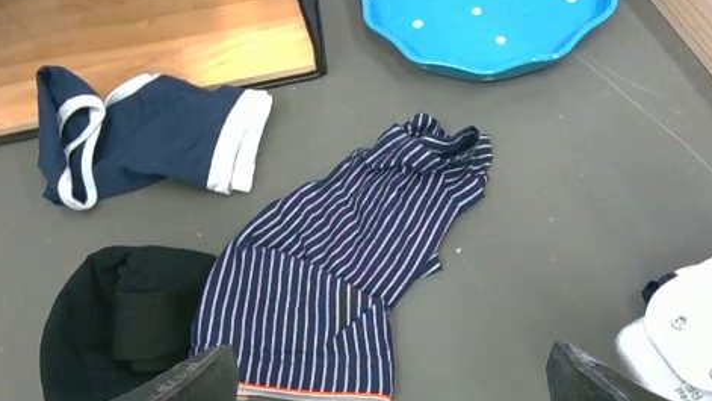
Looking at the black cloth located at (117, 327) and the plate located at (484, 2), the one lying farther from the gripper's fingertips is the plate.
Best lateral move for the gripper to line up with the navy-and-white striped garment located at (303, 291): left.
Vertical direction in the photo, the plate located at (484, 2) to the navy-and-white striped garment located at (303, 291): down.
